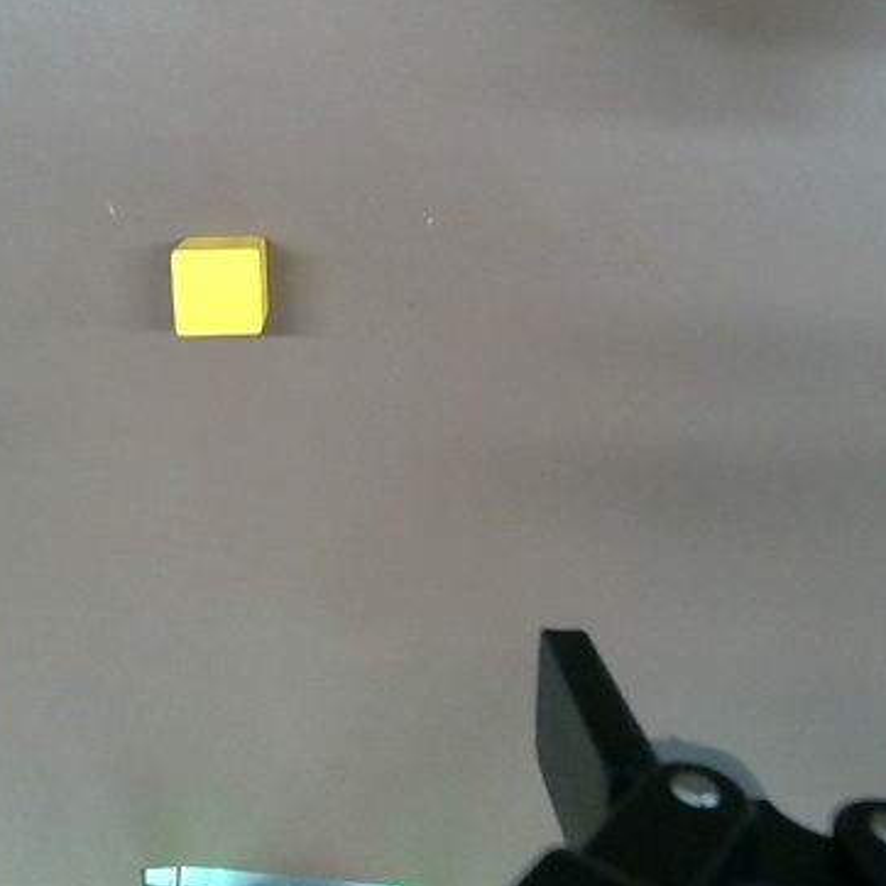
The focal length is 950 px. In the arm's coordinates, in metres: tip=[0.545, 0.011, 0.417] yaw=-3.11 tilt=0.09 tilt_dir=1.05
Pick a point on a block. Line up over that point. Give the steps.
Block: at (219, 272)
Where the gripper would land: (340, 269)
Offset right in the image ≈ -0.066 m
Offset up in the image ≈ 0.007 m
Image right, in the arm's axes = (cos(yaw), sin(yaw)) = (cos(-3.11), sin(-3.11)) = (-1.000, -0.032)
Image up, in the arm's axes = (-sin(yaw), cos(yaw)) = (0.032, -1.000)
Move = offset right · image right + offset up · image up = -0.066 · (-1.000, -0.032) + 0.007 · (0.032, -1.000) = (0.066, -0.005) m
Target = tip + move = (0.545, 0.011) + (0.066, -0.005) = (0.611, 0.006) m
Length of the move = √(0.066² + (-0.005)²) = 0.066 m
Lined up already (within 0.02 m)? 0.066 ≥ 0.02, so no
